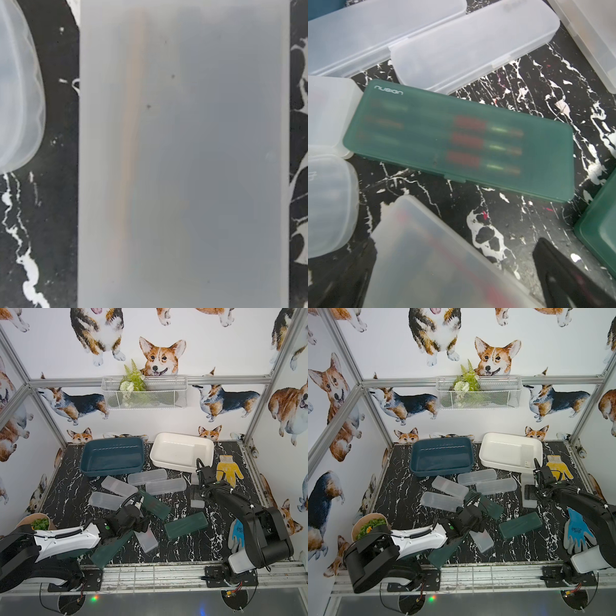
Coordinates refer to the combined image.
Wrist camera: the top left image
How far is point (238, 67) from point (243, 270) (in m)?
0.058

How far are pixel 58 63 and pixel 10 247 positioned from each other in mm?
68

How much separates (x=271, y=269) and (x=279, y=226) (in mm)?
12

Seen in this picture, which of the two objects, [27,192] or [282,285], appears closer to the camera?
[282,285]

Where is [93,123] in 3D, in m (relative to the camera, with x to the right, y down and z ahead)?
(-0.018, -0.009, 0.136)

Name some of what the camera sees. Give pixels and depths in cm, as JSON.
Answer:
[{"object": "frosted case", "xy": [182, 170], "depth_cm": 12.8}]

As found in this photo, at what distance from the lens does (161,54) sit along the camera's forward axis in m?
0.132

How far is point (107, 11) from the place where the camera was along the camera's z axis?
0.448 feet

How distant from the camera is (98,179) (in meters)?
0.135

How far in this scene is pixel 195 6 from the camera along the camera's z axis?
13.0 centimetres

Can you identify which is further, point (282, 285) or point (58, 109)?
point (58, 109)

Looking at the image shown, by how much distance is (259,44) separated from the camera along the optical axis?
12.3 cm

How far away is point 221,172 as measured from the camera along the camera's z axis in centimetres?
12.5

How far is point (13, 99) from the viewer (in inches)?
6.05

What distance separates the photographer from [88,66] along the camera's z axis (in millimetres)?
137

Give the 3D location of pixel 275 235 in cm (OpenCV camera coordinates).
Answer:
(3.7, 2.3, 11.8)

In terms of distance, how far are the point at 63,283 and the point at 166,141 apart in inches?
2.75

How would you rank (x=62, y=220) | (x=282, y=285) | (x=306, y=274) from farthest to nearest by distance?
(x=62, y=220), (x=306, y=274), (x=282, y=285)
